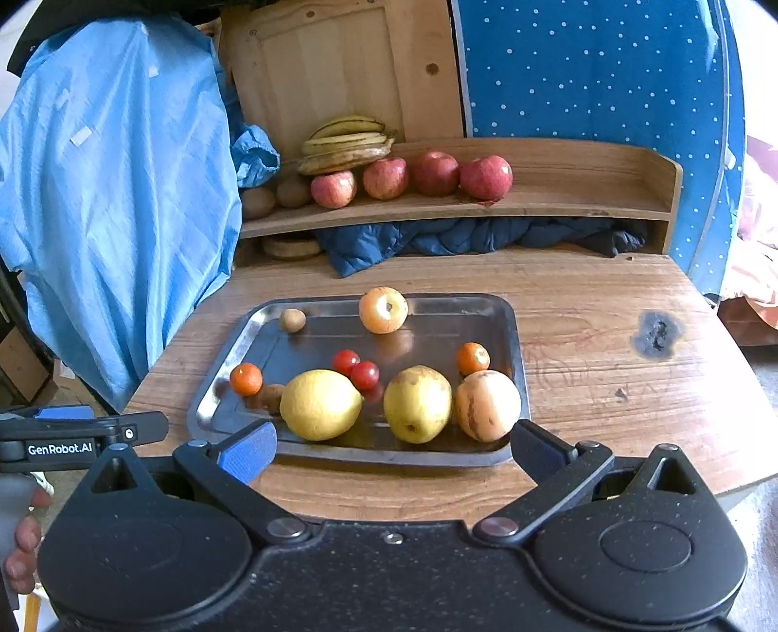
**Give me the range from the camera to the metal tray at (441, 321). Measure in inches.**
14.7 inches

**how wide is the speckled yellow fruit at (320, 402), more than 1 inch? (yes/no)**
yes

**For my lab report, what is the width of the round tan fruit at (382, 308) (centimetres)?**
4.8 centimetres

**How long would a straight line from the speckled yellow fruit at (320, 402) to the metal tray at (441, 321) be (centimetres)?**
16.7 centimetres

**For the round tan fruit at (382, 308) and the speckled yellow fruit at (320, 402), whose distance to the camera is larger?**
the round tan fruit

